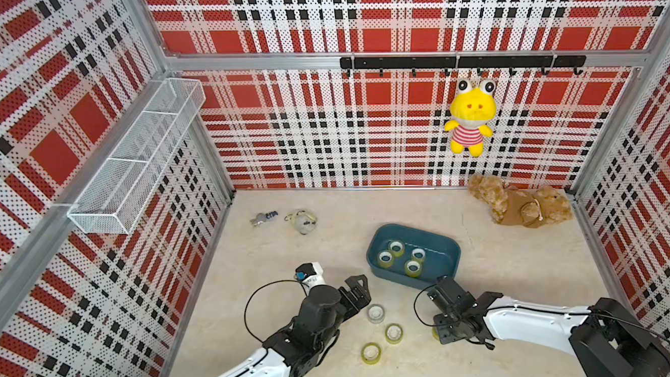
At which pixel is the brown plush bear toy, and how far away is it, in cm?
(543, 207), 107.9 cm
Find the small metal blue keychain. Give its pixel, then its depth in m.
(261, 219), 1.132 m
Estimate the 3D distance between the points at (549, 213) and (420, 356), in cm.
55.6
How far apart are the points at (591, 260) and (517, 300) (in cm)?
57.3
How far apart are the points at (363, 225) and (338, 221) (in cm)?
8.6
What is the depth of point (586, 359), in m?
0.475
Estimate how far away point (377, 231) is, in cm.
105.5
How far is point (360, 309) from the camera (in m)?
0.763
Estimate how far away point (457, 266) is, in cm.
98.1
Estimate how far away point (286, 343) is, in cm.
62.8
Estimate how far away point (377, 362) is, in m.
0.875
